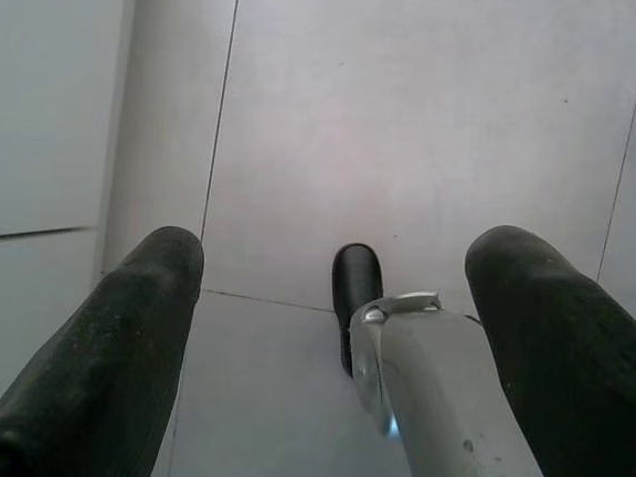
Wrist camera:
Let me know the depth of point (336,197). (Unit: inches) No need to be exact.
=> Around 25 in.
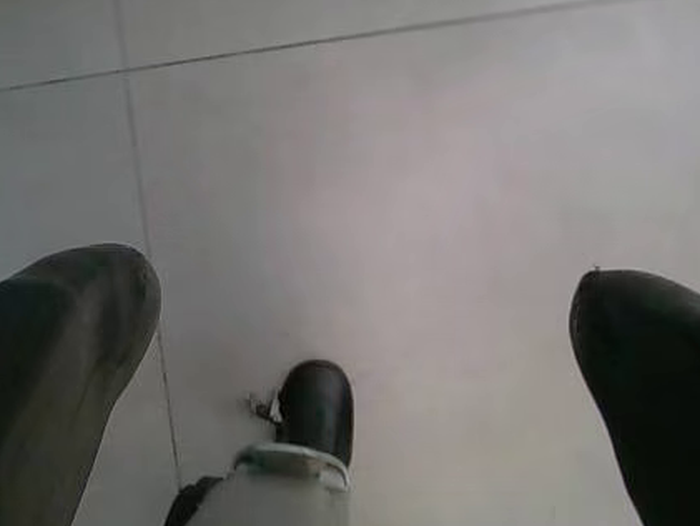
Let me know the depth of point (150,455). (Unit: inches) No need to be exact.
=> Around 25 in.
